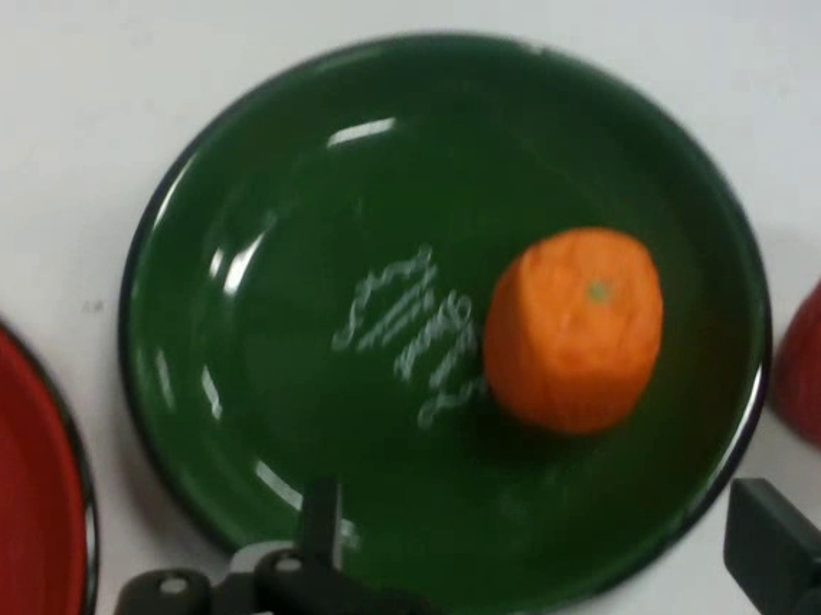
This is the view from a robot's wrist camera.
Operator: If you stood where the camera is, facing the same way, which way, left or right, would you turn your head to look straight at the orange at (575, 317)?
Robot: right
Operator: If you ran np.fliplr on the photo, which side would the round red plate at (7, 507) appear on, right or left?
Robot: right
